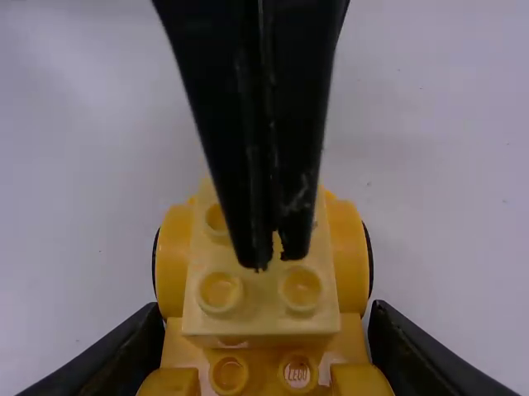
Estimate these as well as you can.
### Lining up with the paler yellow block seen at <258, 308> — what's the left/right and up/down move for the gripper in inches?
left by 0.1 in and up by 0.9 in

